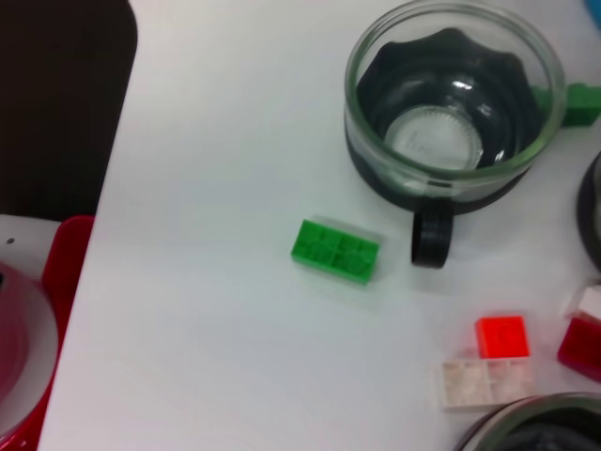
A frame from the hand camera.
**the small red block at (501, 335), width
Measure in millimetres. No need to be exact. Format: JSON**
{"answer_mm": 17}

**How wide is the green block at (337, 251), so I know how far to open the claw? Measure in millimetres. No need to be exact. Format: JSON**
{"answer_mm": 17}

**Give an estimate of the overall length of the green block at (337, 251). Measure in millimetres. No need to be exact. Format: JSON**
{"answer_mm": 32}

